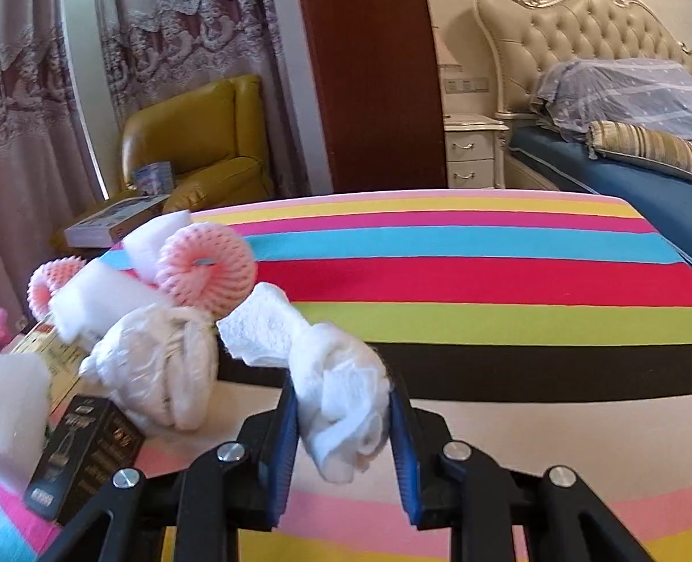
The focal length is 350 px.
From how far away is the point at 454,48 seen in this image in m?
1.50

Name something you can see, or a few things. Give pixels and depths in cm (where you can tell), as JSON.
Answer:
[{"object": "black box", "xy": [85, 458], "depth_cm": 12.6}, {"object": "white foam block", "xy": [5, 415]}, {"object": "bed", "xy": [661, 192]}, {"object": "striped tablecloth", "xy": [518, 289], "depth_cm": 24.1}, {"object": "twisted white paper towel", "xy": [329, 380], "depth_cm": 10.1}, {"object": "scrunched white plastic bag", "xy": [157, 369], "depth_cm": 17.2}]

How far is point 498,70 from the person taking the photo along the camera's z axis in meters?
1.49

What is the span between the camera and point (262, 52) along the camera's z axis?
1.46 meters

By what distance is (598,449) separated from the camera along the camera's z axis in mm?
124

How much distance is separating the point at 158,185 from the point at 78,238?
0.44 m

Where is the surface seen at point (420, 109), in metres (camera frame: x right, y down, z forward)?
(0.159, -0.372, 0.688)

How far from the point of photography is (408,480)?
0.07 m

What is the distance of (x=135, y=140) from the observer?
146.7 centimetres

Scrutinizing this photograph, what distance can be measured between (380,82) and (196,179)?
2.372ft

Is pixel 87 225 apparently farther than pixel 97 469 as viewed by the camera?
Yes

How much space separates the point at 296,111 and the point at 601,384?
1633mm

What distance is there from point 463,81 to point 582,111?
681 millimetres

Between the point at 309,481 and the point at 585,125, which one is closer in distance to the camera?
the point at 309,481

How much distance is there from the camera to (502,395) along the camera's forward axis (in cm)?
16.7

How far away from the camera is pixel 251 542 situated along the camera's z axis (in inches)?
4.74

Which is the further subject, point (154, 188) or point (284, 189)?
point (284, 189)

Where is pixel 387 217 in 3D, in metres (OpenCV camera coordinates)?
(0.045, -0.070, 0.382)
